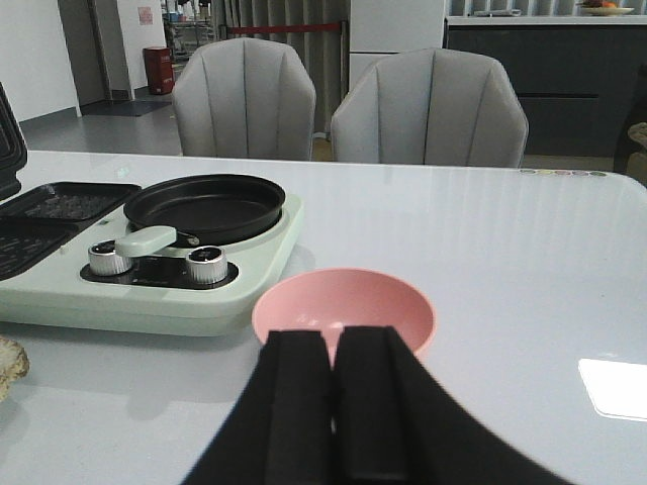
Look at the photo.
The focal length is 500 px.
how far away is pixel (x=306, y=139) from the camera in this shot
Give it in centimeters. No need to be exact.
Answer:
Depth: 173 cm.
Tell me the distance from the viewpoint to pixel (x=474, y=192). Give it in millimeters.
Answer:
763 mm from the camera.
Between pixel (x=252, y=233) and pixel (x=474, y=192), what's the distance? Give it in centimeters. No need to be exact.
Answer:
Close to 42 cm.
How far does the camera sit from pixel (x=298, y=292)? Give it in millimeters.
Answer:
I'd estimate 404 mm.
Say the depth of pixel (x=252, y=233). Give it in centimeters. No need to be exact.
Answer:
Close to 48 cm.
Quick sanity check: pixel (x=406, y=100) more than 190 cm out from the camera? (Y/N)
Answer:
N
